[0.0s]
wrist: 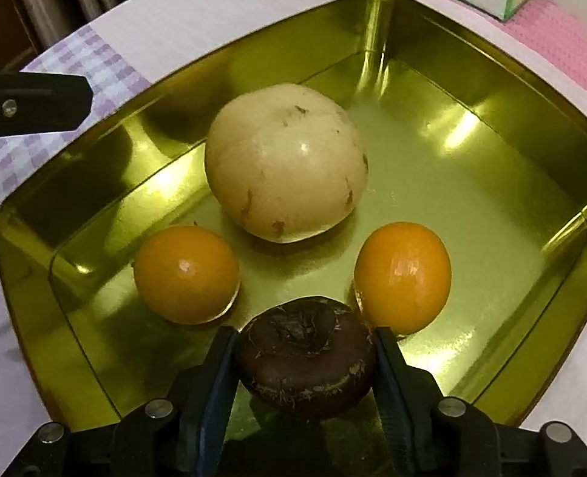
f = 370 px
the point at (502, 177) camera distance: 16.9 cm
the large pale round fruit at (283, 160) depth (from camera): 12.2 cm
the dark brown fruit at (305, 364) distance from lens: 9.5 cm
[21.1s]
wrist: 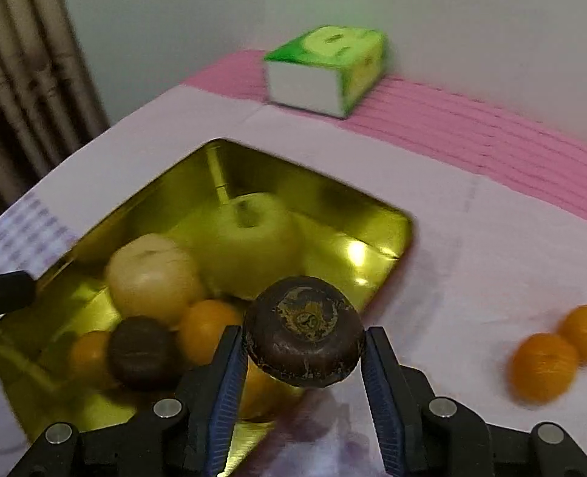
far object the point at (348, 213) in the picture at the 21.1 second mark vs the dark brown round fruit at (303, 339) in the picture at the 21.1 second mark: the point at (348, 213) in the picture at the 21.1 second mark
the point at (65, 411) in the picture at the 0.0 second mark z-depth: 9.1 cm
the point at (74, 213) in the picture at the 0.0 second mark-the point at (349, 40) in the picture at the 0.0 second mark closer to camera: the point at (74, 213) in the picture at the 0.0 second mark
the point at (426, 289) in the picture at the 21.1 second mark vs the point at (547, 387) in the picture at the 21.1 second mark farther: the point at (426, 289) in the picture at the 21.1 second mark
